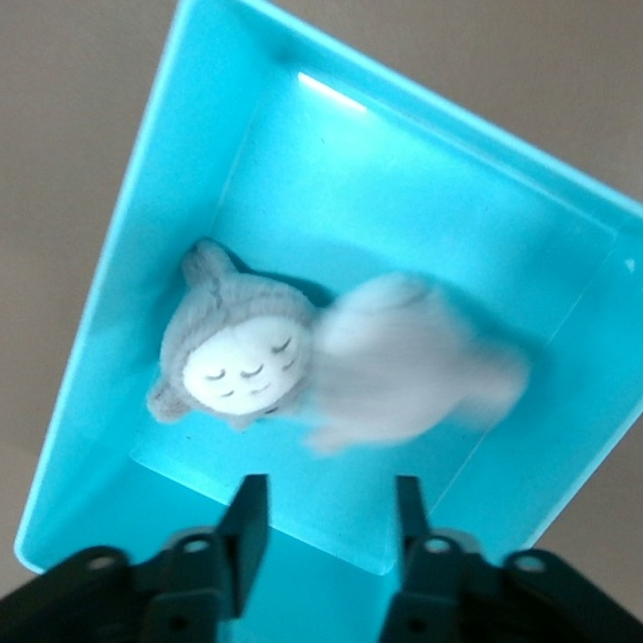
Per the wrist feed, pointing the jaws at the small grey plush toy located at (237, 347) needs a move up.
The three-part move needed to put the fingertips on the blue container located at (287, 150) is 33 millimeters left, 152 millimeters up and 149 millimeters forward.
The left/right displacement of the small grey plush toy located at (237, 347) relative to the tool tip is 55 millimeters left.
